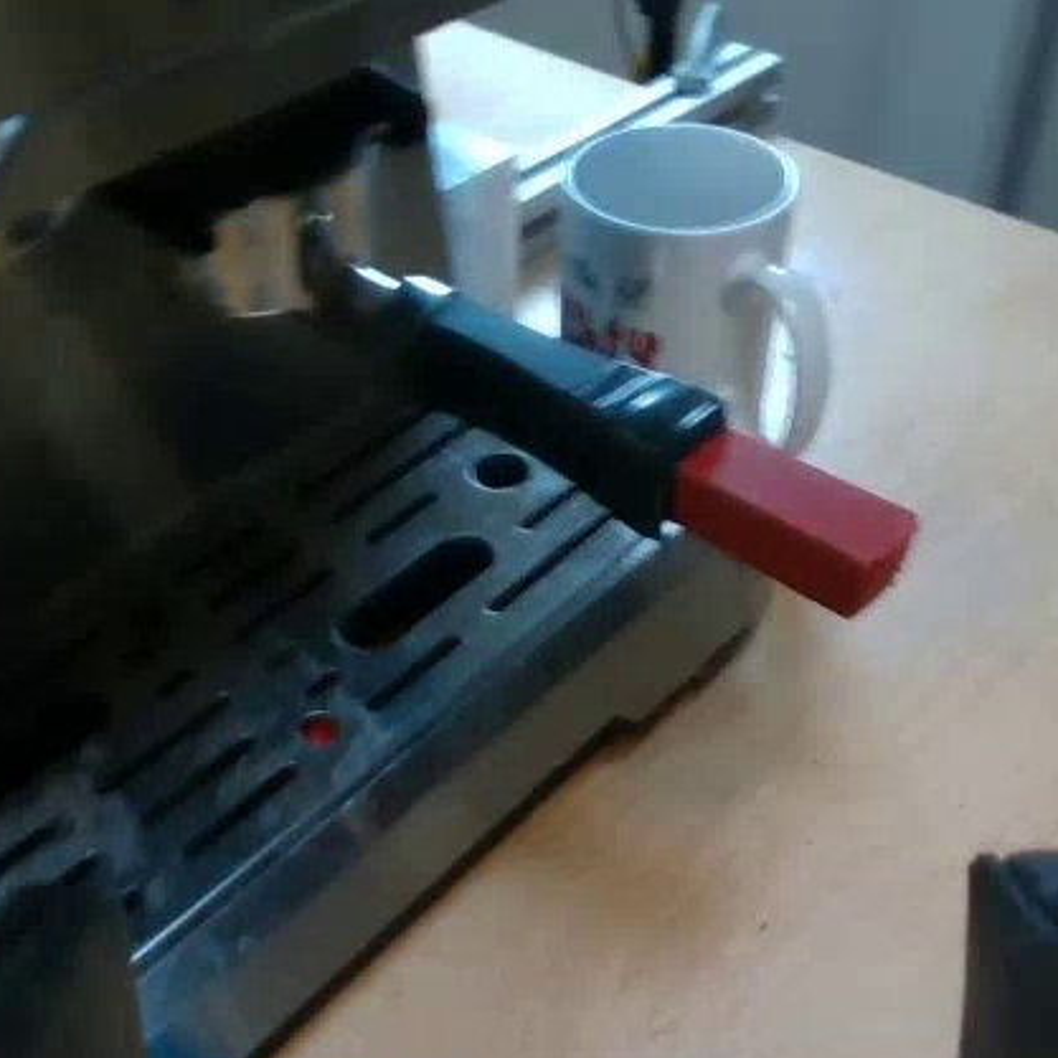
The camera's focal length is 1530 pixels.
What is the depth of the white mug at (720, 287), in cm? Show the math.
Physical size ≈ 9.0 cm
Endpoints: (561, 287), (815, 287)
Size in the image = 815 - 561 = 254 px
Distance from the camera = focal length * physical size / size in the image = 1530 * 9.0 / 254 = 54.2 cm
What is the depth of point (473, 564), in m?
0.448
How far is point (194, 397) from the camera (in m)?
0.439
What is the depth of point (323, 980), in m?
0.371
